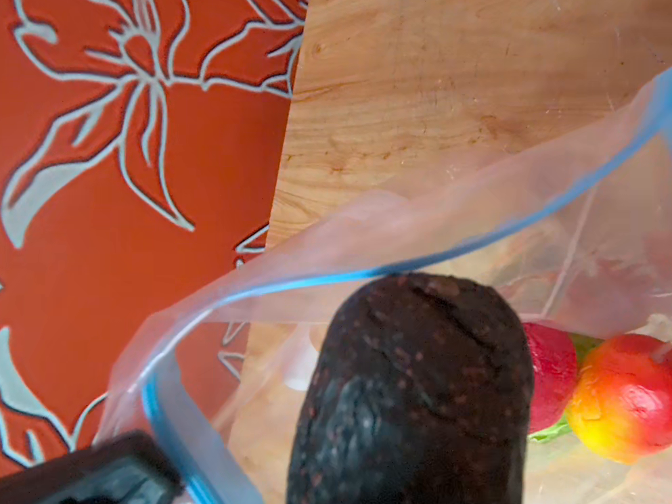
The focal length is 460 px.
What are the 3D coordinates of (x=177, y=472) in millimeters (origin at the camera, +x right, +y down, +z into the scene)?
(-36, 48, 109)

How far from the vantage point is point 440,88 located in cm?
41.7

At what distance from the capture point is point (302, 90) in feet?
1.888

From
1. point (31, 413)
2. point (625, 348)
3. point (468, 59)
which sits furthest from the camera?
point (31, 413)

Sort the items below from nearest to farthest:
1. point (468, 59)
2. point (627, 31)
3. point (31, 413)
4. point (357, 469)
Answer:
1. point (357, 469)
2. point (627, 31)
3. point (468, 59)
4. point (31, 413)

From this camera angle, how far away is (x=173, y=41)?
55.0 centimetres

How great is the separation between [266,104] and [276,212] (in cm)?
14.4

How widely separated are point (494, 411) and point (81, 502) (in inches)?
3.50

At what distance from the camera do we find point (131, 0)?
51.9 cm

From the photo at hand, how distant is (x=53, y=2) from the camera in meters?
0.481

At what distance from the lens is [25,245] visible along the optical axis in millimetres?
490

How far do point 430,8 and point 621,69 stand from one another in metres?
0.202

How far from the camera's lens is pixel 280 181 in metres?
0.585

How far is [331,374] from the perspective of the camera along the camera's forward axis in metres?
0.079

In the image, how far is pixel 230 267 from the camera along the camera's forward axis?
627 millimetres

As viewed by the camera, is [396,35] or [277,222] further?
[277,222]

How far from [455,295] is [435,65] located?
1.286ft

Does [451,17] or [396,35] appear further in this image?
[396,35]

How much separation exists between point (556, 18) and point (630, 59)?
71mm

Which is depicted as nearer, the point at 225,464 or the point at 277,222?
the point at 225,464

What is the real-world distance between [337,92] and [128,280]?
1.012 feet

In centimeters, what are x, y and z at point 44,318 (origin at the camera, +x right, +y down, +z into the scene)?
(-29.0, 6.6, 50.7)

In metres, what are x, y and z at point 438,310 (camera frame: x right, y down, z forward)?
(0.018, 0.010, 0.077)
